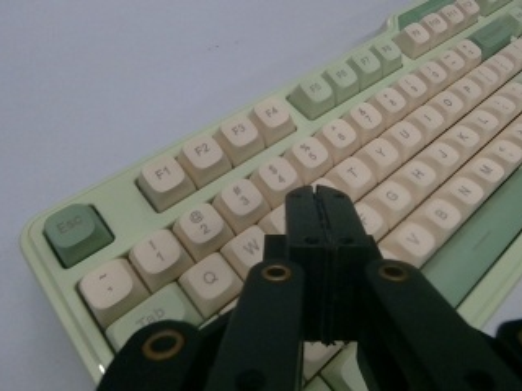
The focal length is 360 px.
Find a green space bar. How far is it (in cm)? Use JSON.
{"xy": [468, 254], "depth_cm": 14.0}
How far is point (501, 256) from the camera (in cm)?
14.7
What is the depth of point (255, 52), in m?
0.253
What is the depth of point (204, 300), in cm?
12.2
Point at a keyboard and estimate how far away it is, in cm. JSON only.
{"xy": [455, 123], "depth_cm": 18.9}
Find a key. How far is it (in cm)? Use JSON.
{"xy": [110, 287], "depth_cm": 11.8}
